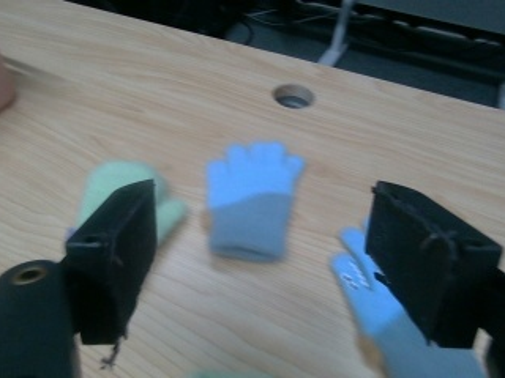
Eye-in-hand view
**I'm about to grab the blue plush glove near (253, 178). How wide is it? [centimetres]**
7.2 cm.

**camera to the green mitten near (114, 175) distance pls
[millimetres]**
283 mm.

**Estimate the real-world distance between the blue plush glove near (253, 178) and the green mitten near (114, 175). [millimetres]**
118 mm.

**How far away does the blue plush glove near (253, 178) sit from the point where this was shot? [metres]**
0.304 m.

